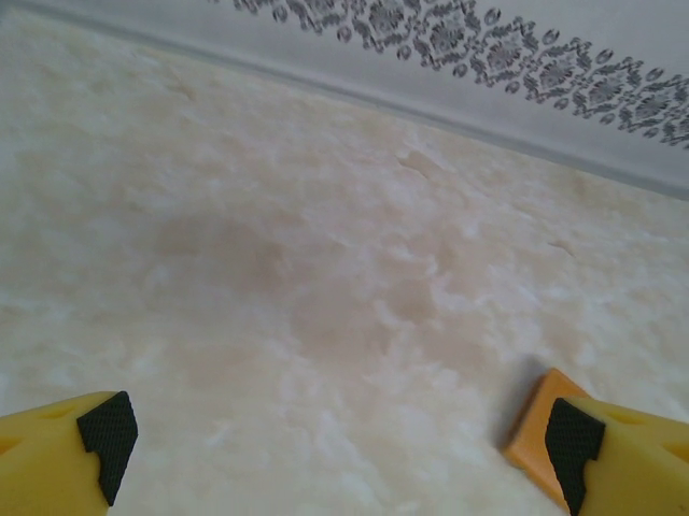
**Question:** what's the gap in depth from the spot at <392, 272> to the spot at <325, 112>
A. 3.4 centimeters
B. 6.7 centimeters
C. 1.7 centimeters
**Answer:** B

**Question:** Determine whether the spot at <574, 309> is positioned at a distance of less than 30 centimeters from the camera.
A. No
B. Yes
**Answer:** A

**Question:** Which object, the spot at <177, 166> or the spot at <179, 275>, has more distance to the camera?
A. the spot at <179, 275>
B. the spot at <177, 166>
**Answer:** B

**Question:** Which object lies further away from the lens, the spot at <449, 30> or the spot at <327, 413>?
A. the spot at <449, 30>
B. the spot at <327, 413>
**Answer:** A

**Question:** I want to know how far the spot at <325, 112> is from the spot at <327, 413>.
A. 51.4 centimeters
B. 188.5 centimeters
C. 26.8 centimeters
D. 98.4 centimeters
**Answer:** C

